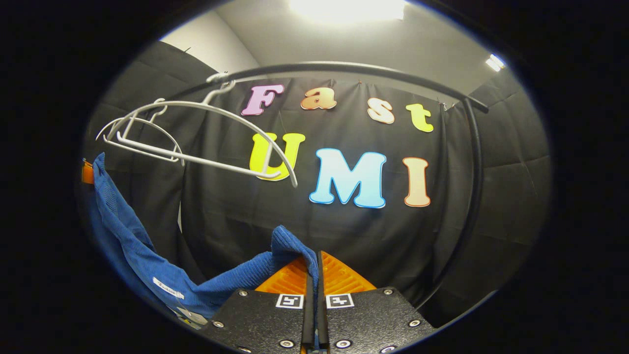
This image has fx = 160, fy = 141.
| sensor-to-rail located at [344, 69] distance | 16.1 cm. |
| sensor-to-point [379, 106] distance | 80.7 cm. |
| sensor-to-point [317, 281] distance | 9.1 cm. |
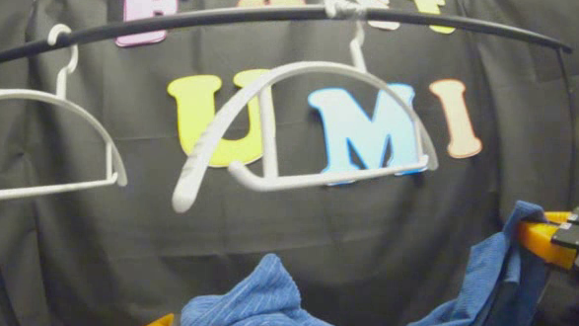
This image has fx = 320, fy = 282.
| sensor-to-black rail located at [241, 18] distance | 27.3 cm. |
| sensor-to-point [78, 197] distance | 76.3 cm. |
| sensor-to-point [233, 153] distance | 86.6 cm. |
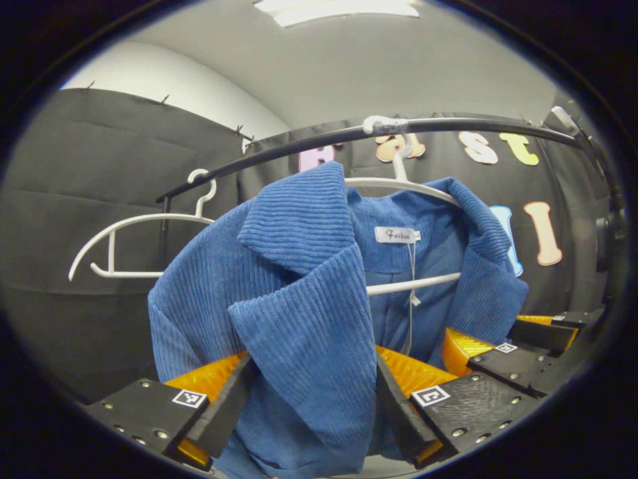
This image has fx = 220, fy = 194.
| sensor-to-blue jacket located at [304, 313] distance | 10.0 cm. |
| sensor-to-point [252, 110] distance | 180.8 cm. |
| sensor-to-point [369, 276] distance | 17.4 cm. |
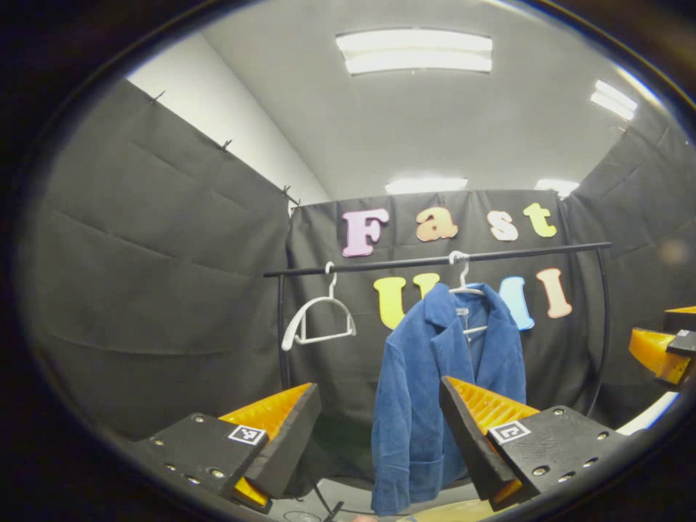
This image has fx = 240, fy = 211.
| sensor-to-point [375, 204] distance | 143.8 cm. |
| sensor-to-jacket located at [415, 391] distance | 33.6 cm. |
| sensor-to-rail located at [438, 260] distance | 50.2 cm. |
